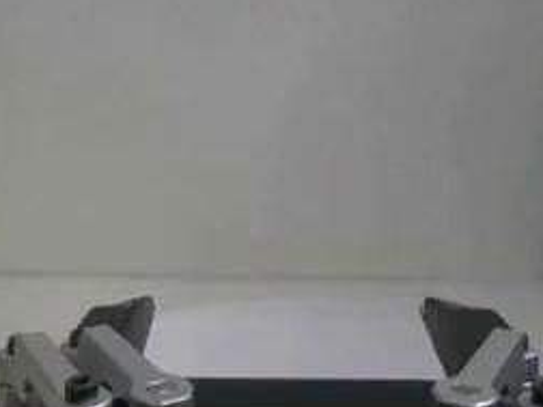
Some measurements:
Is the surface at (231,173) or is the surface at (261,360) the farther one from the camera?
The surface at (231,173).
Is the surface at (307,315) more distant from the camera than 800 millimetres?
No.
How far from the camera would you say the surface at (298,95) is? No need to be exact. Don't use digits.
Six hundred eighty-eight millimetres.
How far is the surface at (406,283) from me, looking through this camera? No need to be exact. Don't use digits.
Seven hundred eleven millimetres.
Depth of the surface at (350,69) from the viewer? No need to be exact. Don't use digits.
Six hundred eighty-six millimetres.
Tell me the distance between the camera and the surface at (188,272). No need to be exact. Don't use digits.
Seven hundred twelve millimetres.
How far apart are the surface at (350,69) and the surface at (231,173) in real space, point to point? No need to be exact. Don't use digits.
One hundred fifty-five millimetres.
